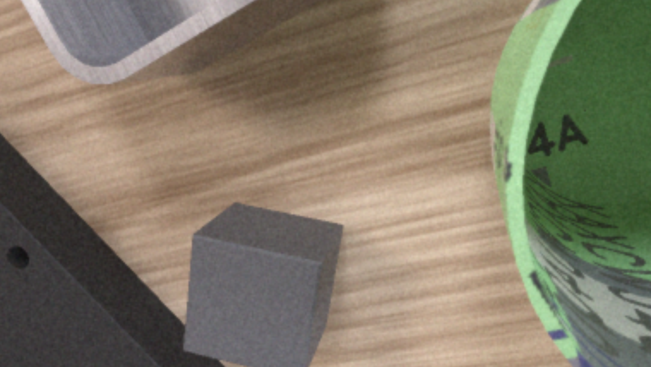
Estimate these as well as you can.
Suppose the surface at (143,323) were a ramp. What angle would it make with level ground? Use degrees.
approx. 90 degrees
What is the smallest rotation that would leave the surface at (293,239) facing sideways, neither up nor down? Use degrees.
approx. 0 degrees
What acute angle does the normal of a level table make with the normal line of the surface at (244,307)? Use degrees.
approx. 0 degrees
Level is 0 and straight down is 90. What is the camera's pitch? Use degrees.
approx. 73 degrees
